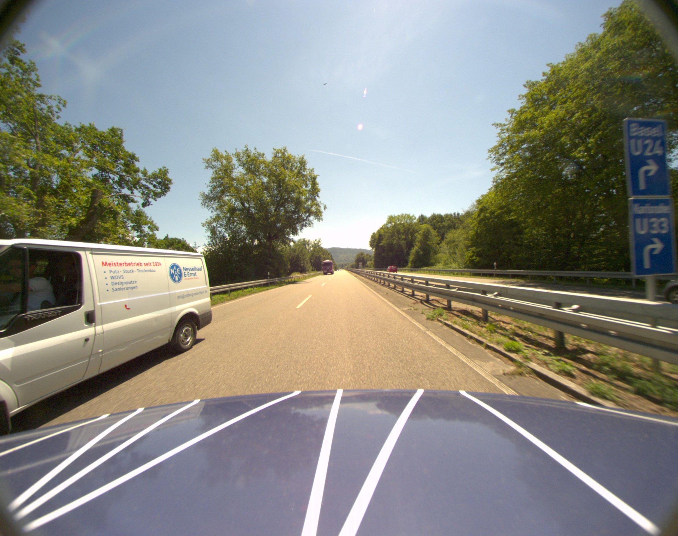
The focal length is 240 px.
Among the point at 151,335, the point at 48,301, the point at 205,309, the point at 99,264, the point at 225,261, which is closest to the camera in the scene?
the point at 48,301

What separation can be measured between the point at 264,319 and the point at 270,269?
19715 mm

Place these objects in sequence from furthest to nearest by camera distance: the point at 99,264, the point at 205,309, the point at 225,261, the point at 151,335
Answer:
the point at 225,261 > the point at 205,309 > the point at 151,335 > the point at 99,264

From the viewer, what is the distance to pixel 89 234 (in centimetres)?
1399

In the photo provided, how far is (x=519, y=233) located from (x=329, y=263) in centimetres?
4444

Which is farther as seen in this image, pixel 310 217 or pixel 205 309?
pixel 310 217

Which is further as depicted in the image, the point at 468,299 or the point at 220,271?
the point at 220,271

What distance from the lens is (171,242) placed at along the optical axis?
5137 cm

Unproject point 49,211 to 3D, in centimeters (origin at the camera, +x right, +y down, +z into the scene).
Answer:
(-1543, -316, 1263)

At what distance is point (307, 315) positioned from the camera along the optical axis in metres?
8.42

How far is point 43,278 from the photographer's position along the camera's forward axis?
2.69m

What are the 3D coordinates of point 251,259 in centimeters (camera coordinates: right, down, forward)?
(-986, -126, 2643)

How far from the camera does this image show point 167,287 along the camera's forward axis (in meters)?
4.20

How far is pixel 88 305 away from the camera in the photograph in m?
2.98

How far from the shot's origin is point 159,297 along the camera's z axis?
3.98 m

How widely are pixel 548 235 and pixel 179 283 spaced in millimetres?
24964

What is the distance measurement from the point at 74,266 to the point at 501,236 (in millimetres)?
29569

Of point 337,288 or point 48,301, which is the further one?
point 337,288

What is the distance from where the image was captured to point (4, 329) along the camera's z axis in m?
2.01

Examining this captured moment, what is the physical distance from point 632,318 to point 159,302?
1121 centimetres

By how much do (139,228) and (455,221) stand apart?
265ft

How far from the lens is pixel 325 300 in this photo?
11928 millimetres

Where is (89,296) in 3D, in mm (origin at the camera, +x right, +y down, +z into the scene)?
(-3182, 328, 3015)
